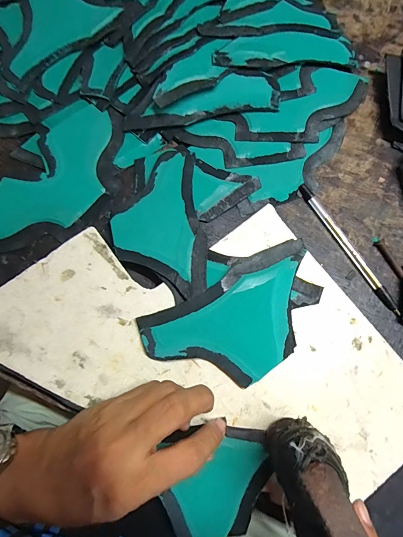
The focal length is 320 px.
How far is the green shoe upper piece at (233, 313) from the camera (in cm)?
25.2
